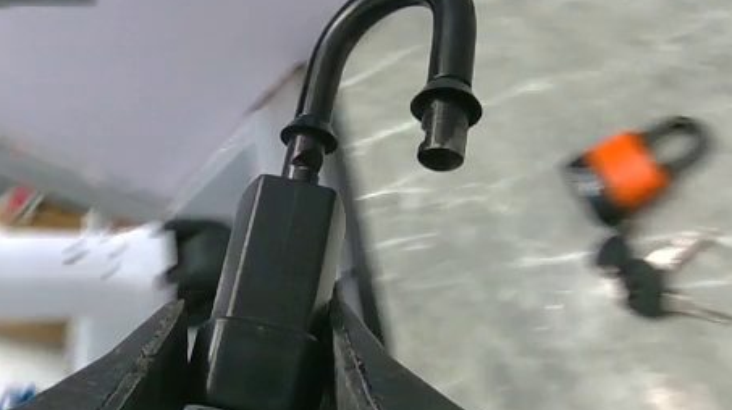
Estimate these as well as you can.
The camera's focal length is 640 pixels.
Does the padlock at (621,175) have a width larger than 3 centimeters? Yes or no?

Yes.

